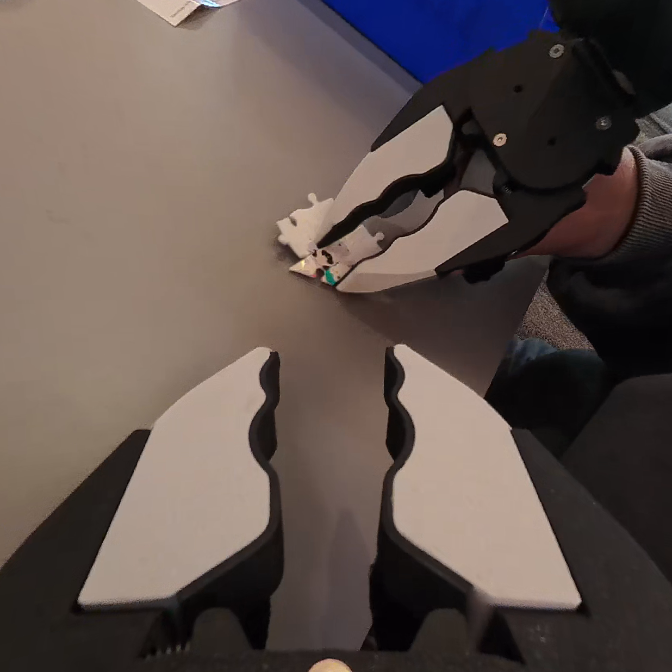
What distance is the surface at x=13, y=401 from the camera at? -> 162 millimeters.
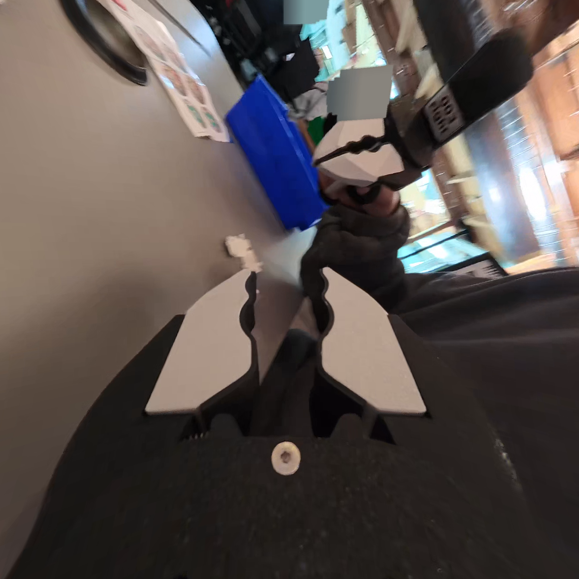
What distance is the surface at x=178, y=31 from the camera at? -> 477 millimeters.
